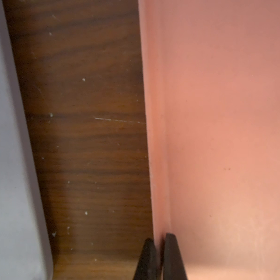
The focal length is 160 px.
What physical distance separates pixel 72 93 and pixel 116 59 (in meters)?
0.033

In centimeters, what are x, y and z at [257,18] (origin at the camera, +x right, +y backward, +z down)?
(5.9, -7.8, -5.7)

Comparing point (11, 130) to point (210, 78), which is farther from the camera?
point (11, 130)

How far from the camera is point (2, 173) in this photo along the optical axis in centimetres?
11.0

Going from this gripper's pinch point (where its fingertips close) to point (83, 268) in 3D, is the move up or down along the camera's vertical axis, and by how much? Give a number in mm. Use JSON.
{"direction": "down", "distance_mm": 30}

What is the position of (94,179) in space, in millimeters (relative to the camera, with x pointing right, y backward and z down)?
(-29, -103, 24)

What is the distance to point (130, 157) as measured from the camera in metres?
0.097

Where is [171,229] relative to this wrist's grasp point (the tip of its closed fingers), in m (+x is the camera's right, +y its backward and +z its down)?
(0.013, -0.003, -0.002)

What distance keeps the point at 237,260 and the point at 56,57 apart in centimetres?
16.0

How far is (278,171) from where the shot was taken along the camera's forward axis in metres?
0.082

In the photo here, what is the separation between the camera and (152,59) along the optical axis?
0.090 m

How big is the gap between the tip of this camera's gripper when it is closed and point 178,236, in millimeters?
18

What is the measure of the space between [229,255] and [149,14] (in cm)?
13.9

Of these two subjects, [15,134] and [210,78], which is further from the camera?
[15,134]

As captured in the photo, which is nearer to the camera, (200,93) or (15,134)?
(200,93)

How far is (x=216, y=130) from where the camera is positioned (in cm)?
8.6

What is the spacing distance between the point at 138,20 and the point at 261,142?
0.093m

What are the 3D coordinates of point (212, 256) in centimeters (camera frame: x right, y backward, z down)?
(4.5, -9.2, 6.8)

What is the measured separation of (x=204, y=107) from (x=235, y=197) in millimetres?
52

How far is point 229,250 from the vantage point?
9.0 centimetres

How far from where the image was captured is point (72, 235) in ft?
0.357

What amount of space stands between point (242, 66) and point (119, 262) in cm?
13.6

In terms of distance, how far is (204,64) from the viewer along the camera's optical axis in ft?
0.278

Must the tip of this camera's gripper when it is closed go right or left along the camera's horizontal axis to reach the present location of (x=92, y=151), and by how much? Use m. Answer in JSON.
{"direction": "left", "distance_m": 0.036}

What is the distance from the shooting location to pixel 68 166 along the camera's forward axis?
4.12 inches
